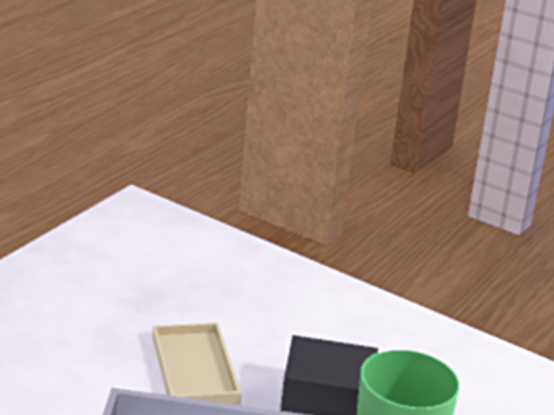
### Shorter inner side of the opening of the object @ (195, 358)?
roughly 4.8 centimeters

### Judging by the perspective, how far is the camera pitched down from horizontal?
roughly 29°

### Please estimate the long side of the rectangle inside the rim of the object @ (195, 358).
roughly 8.7 centimeters

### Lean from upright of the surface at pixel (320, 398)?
roughly 0°

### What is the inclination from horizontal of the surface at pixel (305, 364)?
roughly 0°

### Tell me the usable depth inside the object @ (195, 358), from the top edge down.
roughly 0.8 centimeters

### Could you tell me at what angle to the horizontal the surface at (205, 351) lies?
roughly 0°

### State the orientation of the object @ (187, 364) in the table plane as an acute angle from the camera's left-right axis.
roughly 77°

